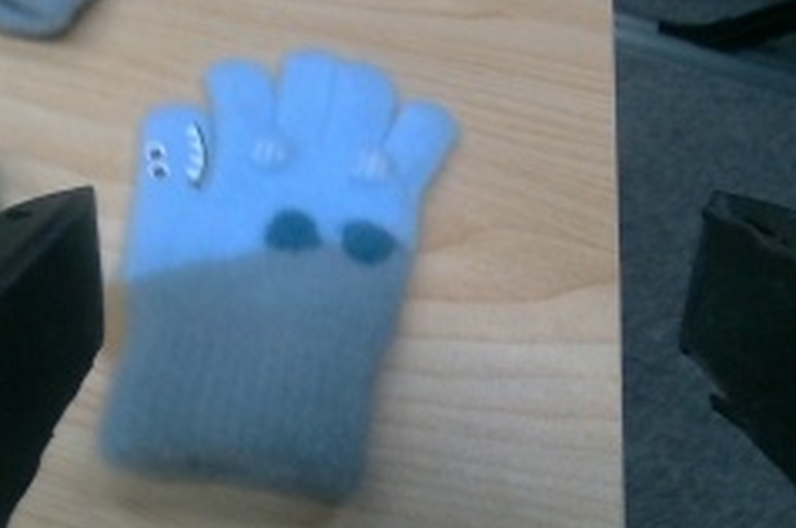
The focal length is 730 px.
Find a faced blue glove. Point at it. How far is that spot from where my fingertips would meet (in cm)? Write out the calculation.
Where the fingertips would meet: pixel (377, 239), depth ≈ 11.2 cm
Faced blue glove: pixel (282, 282), depth ≈ 17.4 cm
Ahead = object depth - fingertip depth = 17.4 - 11.2 = 6.2 cm
Right of the fingertips ≈ -1.8 cm
Down from the fingertips ≈ 1.4 cm
Distance = √(ahead² + right² + down²) = √(6.2² + (-1.8)² + 1.4²) = 6.6 cm
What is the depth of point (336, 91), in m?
0.220
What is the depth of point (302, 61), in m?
0.228
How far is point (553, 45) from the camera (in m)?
0.258
